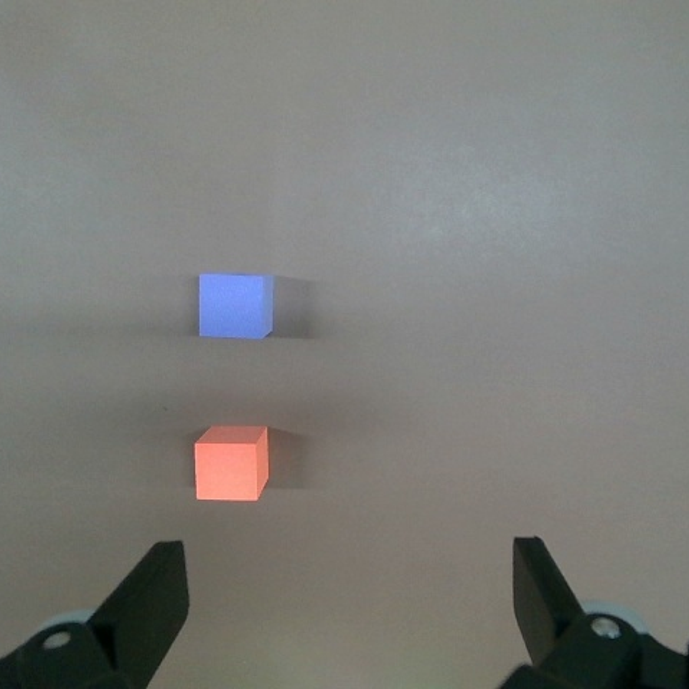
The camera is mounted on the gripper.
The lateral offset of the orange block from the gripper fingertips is 6 inches to the left.
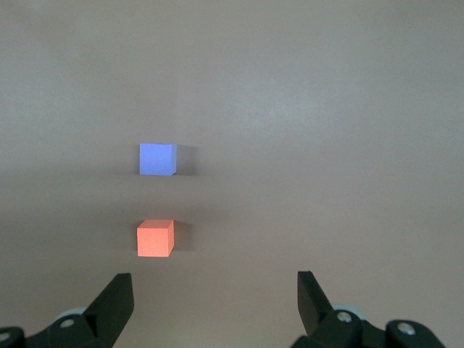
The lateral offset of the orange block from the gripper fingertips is 6 inches to the left.
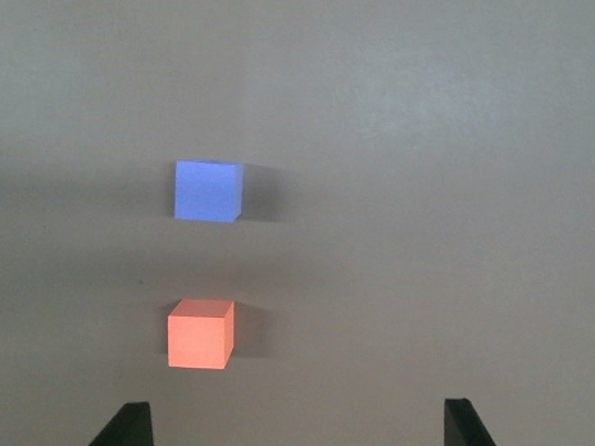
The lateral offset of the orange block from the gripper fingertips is 5 inches to the left.
